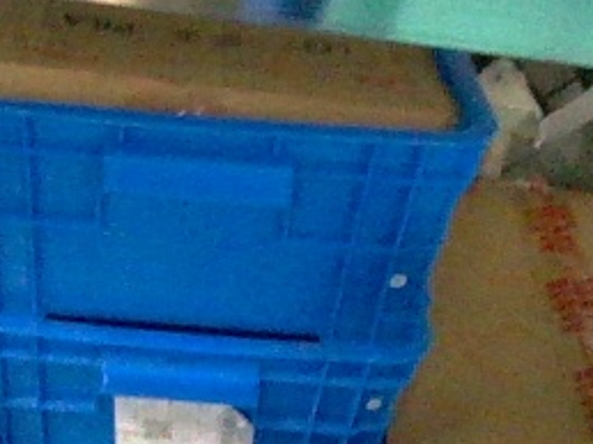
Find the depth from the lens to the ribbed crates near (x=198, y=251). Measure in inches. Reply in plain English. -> The camera is separated from the ribbed crates near (x=198, y=251) by 21.7 in.
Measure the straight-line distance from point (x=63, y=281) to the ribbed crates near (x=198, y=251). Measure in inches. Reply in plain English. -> Measured point to point, point (x=63, y=281) and the ribbed crates near (x=198, y=251) are 3.4 in apart.
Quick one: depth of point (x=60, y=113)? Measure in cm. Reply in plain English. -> Point (x=60, y=113) is at a depth of 48.6 cm.
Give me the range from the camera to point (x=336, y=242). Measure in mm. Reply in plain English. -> The camera is separated from point (x=336, y=242) by 557 mm.
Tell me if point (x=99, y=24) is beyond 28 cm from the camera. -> yes
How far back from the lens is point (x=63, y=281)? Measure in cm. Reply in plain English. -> From the viewpoint of this photo, point (x=63, y=281) is 55.8 cm away.
